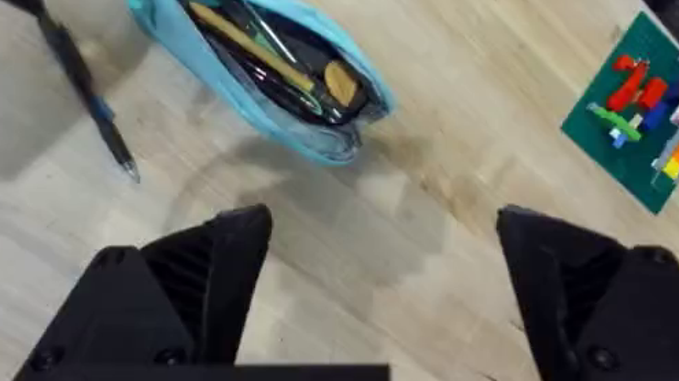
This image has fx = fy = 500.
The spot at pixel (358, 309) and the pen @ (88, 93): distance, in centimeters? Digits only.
29.8
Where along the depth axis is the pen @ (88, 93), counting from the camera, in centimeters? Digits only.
42.1
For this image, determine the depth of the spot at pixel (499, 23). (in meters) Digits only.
0.483
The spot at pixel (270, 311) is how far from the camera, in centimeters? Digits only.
46.8
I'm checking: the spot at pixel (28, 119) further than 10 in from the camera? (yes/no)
Yes.
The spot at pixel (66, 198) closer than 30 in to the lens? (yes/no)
Yes.
